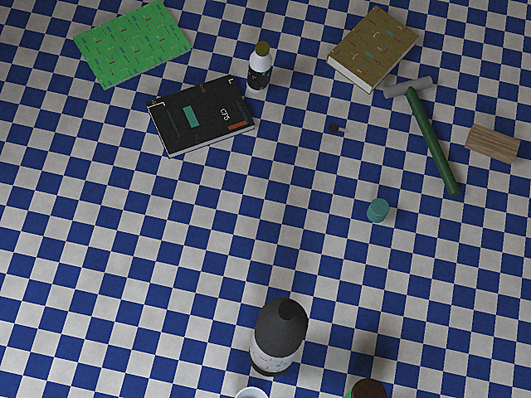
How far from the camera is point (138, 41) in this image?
2011 mm

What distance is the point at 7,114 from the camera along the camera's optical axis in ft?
6.31

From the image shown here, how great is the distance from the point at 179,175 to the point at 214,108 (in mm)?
170

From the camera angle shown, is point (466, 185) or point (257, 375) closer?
point (257, 375)

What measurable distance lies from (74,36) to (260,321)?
84.4cm

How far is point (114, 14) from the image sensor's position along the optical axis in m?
2.05

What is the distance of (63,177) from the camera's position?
187.5 centimetres

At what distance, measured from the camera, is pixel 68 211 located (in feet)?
6.06

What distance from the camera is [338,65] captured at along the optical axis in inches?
79.67

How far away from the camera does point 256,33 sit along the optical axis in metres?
2.06

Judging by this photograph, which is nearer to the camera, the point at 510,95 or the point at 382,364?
the point at 382,364

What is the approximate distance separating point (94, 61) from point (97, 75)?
37 mm

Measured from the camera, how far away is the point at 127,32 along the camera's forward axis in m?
2.02

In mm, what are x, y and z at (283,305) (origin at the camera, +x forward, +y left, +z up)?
(1480, -29, -176)

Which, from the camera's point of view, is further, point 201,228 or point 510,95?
point 510,95

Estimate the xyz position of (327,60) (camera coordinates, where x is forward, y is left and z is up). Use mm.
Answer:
(2034, -140, 314)

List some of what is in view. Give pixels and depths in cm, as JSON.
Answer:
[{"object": "book", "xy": [200, 116], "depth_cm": 193.7}]

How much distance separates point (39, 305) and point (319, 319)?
0.55 m
